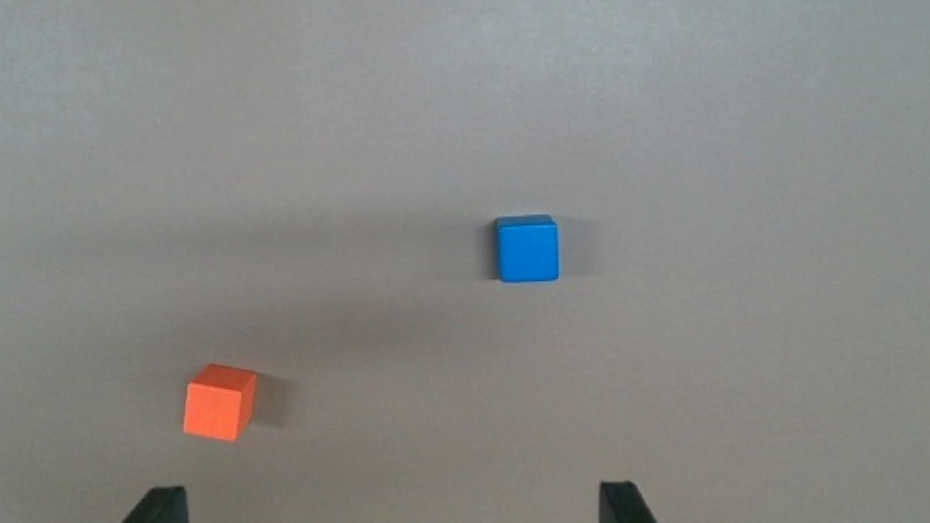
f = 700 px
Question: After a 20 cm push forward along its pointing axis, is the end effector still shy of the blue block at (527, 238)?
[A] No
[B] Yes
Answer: [B]

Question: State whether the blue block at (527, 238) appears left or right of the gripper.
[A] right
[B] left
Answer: [A]

